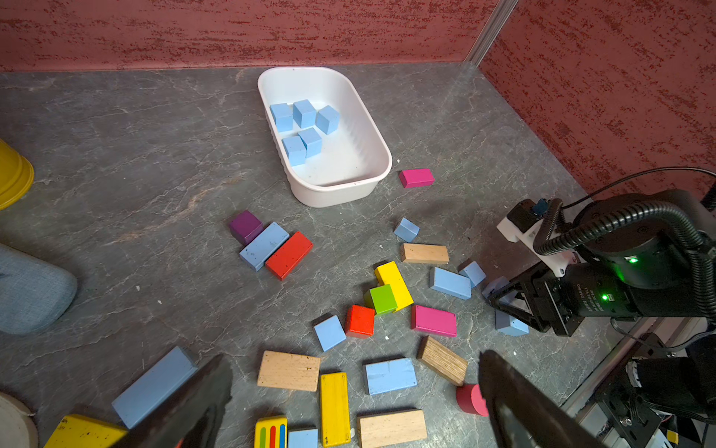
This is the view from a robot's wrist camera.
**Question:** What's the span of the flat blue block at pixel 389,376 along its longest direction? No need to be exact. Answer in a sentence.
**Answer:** The estimated length of the flat blue block at pixel 389,376 is 59 mm.

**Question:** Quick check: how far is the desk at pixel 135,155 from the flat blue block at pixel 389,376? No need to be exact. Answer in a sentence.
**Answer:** The 3D distance between the desk at pixel 135,155 and the flat blue block at pixel 389,376 comes to 440 mm.

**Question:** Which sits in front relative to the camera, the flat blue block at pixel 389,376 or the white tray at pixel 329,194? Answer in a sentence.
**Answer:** Between the flat blue block at pixel 389,376 and the white tray at pixel 329,194, the one closer to the camera is the flat blue block.

